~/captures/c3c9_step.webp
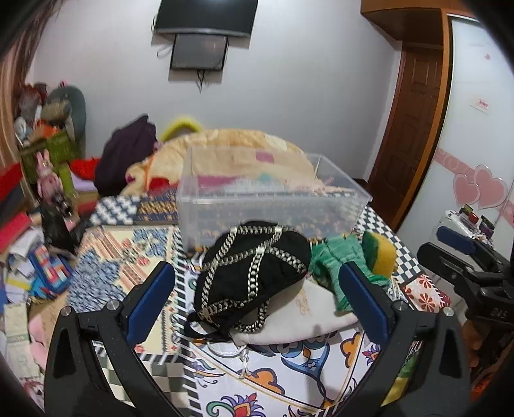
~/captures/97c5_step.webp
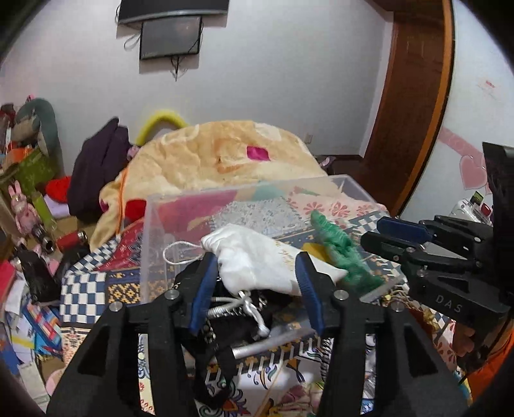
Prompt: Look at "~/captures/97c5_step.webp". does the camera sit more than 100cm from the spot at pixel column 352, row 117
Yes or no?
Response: Yes

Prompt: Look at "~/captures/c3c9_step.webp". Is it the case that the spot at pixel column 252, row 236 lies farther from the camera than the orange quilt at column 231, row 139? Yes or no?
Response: No

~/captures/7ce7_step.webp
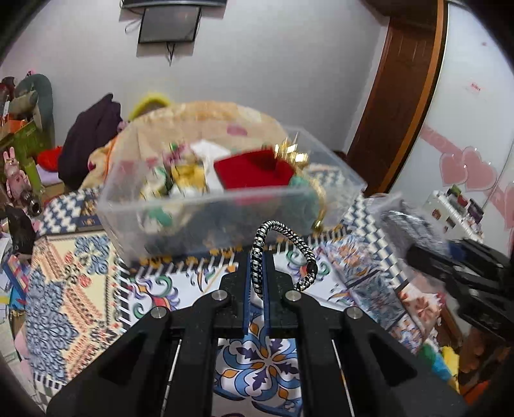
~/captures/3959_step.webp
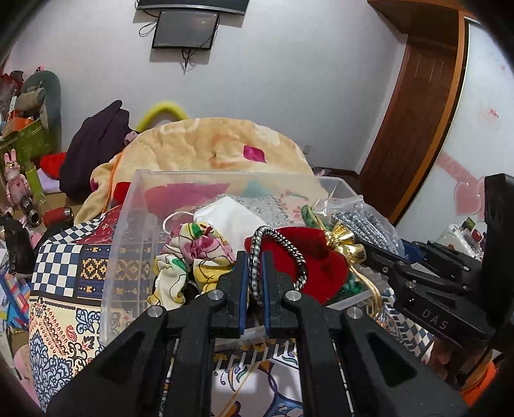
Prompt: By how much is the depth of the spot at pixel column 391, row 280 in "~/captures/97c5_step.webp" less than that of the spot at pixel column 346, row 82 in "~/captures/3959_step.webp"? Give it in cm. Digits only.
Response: 131.0

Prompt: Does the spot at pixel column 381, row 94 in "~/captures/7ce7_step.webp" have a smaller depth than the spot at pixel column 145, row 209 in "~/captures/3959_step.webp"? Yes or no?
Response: No

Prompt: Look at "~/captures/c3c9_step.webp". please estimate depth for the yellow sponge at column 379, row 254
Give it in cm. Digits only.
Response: 17.1

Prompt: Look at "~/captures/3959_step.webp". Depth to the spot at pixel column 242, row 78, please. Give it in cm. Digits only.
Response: 122.0

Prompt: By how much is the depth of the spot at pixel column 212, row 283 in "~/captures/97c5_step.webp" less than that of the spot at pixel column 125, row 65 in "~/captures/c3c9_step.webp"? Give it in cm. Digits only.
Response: 84.9

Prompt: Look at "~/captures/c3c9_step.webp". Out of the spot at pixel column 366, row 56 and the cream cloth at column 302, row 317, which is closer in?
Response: cream cloth at column 302, row 317

